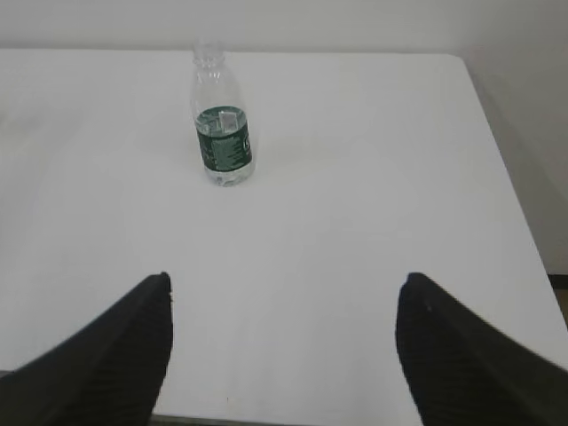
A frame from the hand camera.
Input: Is the tool tip left of the green label?
A. No
B. Yes
Output: A
Input: Is the tool tip left of the bottle?
A. Yes
B. No
Output: B
Input: What forward distance along the tool axis separates the fingertips from the green label?
A. 21.3 cm
B. 37.5 cm
Output: B
